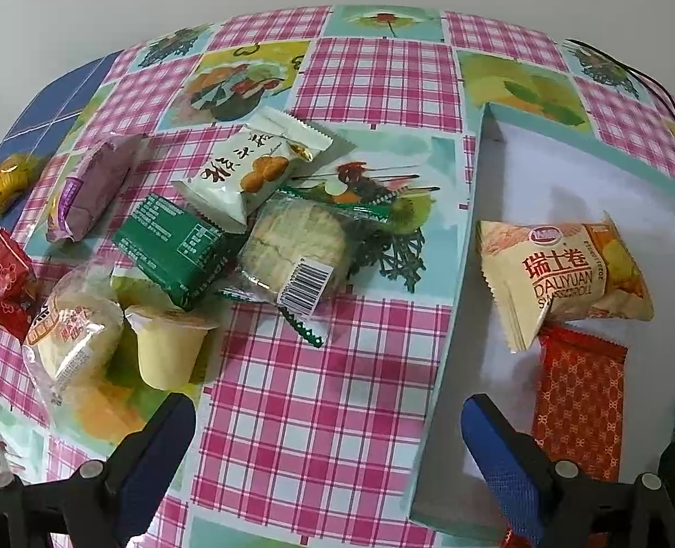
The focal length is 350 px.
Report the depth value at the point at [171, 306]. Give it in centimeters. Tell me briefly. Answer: The z-distance from the camera to the point at [171, 306] is 18.4 centimeters.
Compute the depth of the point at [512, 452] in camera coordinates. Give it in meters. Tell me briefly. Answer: From the lens, the point at [512, 452] is about 0.074 meters away.
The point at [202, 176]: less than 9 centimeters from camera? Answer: Nope.
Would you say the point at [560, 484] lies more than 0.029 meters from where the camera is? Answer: Yep.
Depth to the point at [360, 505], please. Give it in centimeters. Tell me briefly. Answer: Relative to the camera, the point at [360, 505] sits at a depth of 13.4 centimeters.
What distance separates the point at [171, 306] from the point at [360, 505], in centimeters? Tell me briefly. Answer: A string stretched from the point at [171, 306] to the point at [360, 505] would measure 14.8 centimeters.
